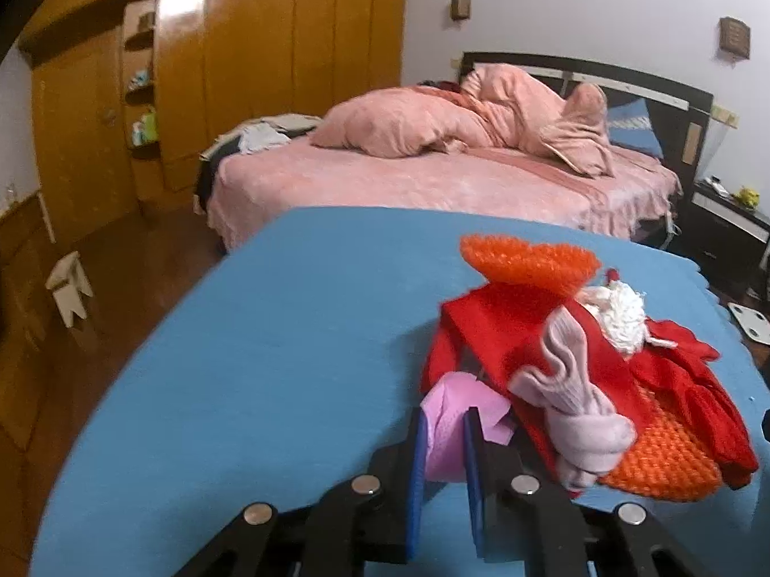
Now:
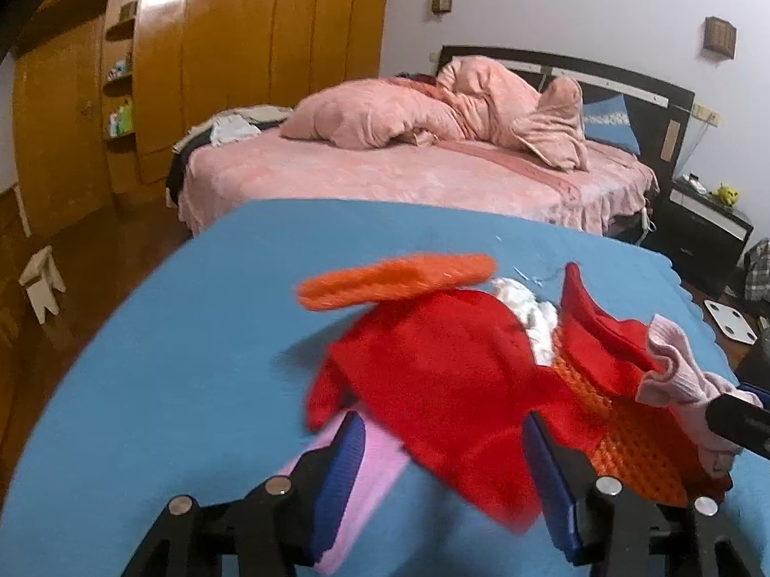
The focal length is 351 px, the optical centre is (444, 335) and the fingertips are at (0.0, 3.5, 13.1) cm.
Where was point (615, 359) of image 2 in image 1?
[652, 355]
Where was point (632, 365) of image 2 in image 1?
[669, 361]
